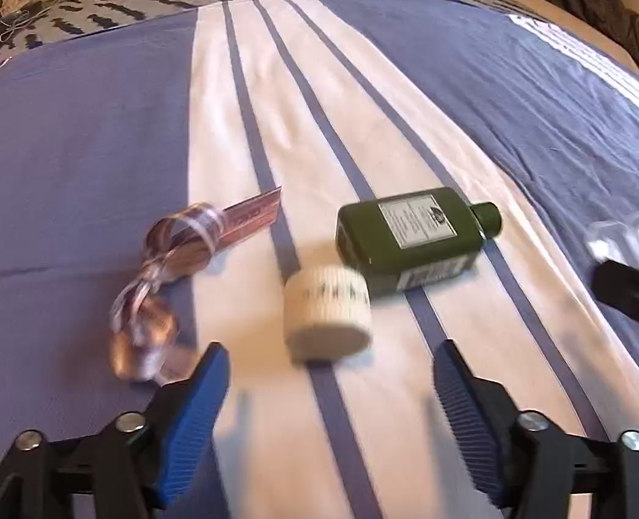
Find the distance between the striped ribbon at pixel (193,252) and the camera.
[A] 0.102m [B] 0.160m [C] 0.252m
B
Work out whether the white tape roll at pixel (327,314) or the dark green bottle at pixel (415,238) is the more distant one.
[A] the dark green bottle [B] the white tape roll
A
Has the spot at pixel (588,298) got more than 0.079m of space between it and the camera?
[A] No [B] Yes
B
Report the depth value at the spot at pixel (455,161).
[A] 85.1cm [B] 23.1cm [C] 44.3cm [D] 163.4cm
B
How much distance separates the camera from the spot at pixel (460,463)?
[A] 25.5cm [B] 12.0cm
B
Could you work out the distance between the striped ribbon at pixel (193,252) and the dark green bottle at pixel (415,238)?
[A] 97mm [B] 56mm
A
